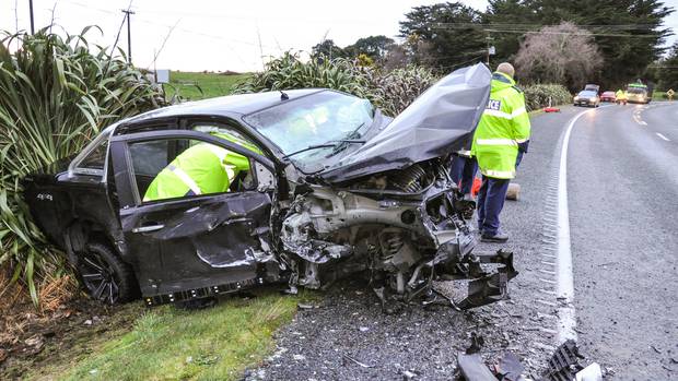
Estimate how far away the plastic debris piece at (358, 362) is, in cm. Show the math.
Opposite edges: (343, 356), (373, 367)
True size ≈ 18.7 cm
Apparent size = √((373 − 343)² + (367 − 356)²) = 32 px
Focal length ≈ 520 px
Depth = focal length × true size ÷ apparent size = 520 × 18.7 ÷ 32 = 303.9 cm
